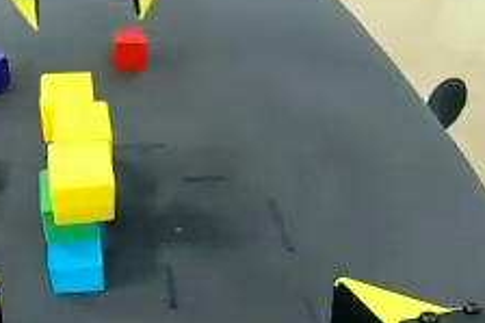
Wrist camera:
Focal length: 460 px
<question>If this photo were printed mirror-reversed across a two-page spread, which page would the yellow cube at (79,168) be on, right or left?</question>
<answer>right</answer>
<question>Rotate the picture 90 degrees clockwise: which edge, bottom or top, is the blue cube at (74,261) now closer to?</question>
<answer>top</answer>
